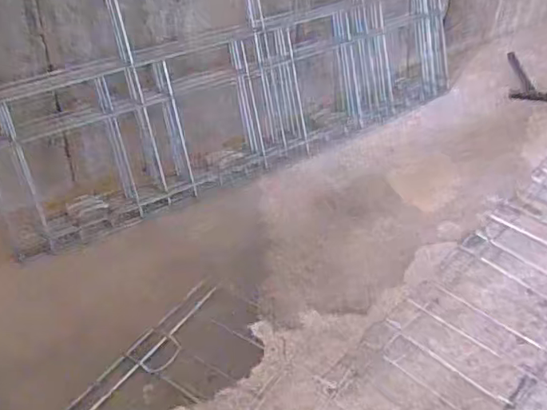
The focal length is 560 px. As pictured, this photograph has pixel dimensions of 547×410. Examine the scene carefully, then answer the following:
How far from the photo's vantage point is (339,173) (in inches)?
49.44

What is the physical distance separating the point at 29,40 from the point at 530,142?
1.139m

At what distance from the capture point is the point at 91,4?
1.033 meters

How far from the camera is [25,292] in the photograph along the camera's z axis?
915 millimetres

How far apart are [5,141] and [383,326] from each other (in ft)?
2.302

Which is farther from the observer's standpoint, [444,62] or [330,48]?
[444,62]

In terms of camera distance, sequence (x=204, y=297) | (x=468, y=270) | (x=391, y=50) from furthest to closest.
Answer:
(x=391, y=50) > (x=468, y=270) > (x=204, y=297)

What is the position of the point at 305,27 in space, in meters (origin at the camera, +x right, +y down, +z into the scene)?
(0.074, -0.418, 1.335)

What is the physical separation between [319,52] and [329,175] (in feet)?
1.055

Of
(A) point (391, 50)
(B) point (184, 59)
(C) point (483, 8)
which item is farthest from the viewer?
(C) point (483, 8)

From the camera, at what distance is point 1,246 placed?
0.953 m

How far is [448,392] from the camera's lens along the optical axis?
808mm

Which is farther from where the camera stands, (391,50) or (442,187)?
(391,50)

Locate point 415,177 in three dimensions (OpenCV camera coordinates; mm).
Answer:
(309, -60, 1263)

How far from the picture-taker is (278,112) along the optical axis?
125.0 cm

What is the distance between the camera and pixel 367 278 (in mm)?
996

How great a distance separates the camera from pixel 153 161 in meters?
1.097

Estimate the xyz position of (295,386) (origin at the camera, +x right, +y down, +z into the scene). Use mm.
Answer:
(29, 252, 790)

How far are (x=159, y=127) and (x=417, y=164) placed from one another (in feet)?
1.945

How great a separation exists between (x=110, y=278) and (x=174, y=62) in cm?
47.1

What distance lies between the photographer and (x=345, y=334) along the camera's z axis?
2.876 feet

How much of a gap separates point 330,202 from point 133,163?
407 mm

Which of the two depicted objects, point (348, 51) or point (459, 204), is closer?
point (459, 204)
